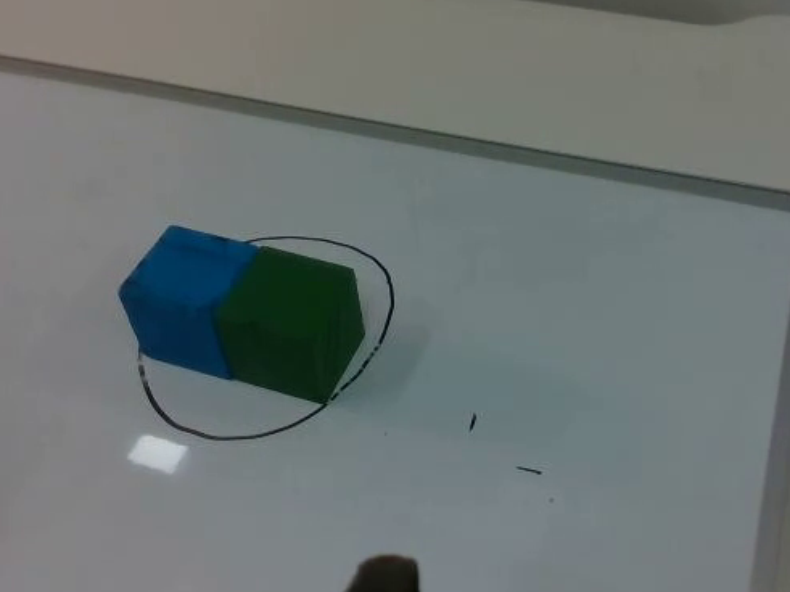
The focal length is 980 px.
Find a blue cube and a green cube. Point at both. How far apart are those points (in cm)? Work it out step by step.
Blue cube: at (169, 296), depth ≈ 44.6 cm
Green cube: at (288, 320), depth ≈ 43.7 cm
Gap across the image ≈ 5.6 cm
Depth gap = 44.6 - 43.7 = 0.9 cm
Straight-line distance = √(gap across the image² + depth gap²) = √(5.6² + 0.9²) = 5.7 cm
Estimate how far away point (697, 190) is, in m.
0.566
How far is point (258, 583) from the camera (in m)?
0.406
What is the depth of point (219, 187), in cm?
58.1
